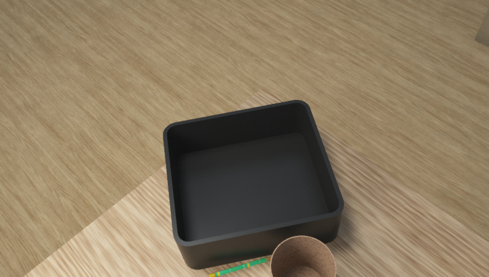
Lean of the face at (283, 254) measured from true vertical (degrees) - 5°
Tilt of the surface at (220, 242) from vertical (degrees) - 1°
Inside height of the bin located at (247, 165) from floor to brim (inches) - 3.7 inches
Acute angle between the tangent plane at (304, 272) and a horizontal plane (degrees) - 0°
